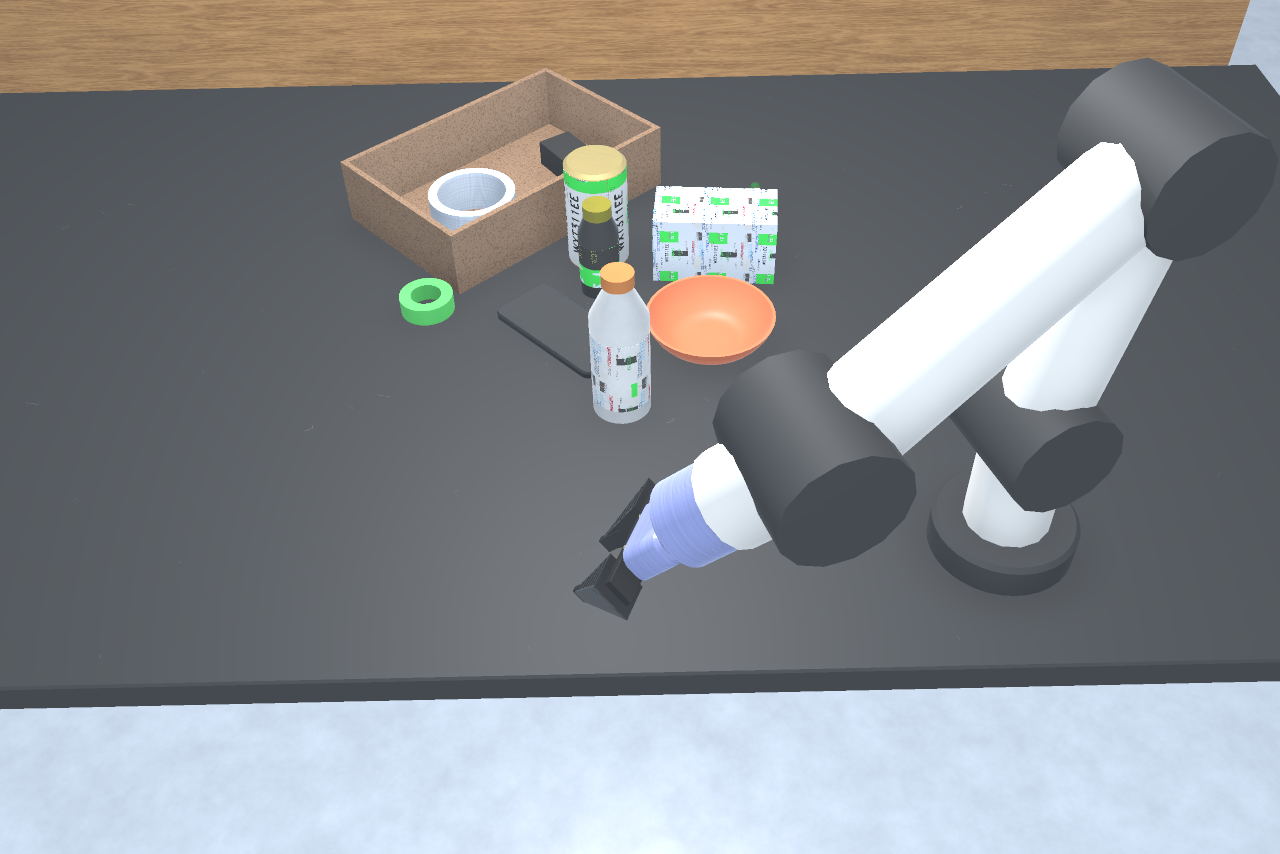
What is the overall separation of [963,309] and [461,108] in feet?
2.809

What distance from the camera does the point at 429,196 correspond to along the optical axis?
4.450 feet

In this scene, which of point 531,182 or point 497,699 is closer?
point 531,182

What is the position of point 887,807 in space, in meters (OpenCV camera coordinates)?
(0.320, 0.492, 1.596)

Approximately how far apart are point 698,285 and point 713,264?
44 millimetres

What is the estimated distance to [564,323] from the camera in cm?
126.2

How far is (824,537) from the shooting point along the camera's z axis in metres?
0.747

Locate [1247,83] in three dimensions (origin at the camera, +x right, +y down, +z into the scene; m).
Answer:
(0.790, -0.446, 1.604)

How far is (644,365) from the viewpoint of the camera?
1.130 metres

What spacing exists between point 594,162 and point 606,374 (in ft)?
0.873

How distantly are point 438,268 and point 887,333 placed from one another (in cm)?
67.4

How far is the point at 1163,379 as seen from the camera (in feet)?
3.928

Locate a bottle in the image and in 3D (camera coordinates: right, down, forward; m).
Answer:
[596,242], at (-0.044, -0.187, 1.252)

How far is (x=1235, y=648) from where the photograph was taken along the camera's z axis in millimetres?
971

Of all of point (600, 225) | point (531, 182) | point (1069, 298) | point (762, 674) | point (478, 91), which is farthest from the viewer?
point (478, 91)

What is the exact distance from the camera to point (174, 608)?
3.338 feet

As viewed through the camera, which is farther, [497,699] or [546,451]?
[497,699]

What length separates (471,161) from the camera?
4.903 feet
